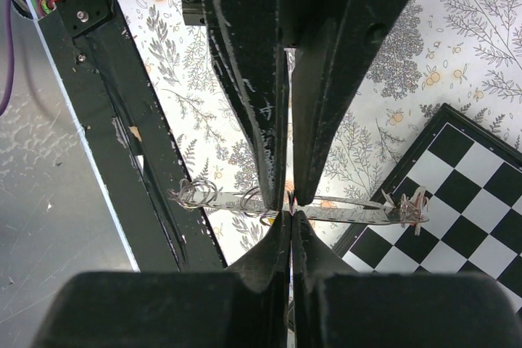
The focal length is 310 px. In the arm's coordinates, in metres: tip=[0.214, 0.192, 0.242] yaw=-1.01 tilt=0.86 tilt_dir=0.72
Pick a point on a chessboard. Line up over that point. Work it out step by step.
Chessboard: at (509, 230)
Where the gripper would land: (330, 186)
Error right in the picture ≈ 0.191 m
Error up in the picture ≈ -0.043 m
Picture right, in the arm's axes = (cos(yaw), sin(yaw)) = (cos(-1.01), sin(-1.01)) = (0.532, -0.847)
Picture up, in the arm's axes = (-sin(yaw), cos(yaw)) = (0.847, 0.532)
Move = error right × picture right + error up × picture up = 0.191 × (0.532, -0.847) + (-0.043) × (0.847, 0.532) = (0.065, -0.185) m
New position = tip + move = (0.214, 0.192) + (0.065, -0.185) = (0.279, 0.007) m
Distance to move = √(0.065² + (-0.185)²) = 0.196 m
Lined up before moving (within 0.02 m)? 0.196 ≥ 0.02, so no
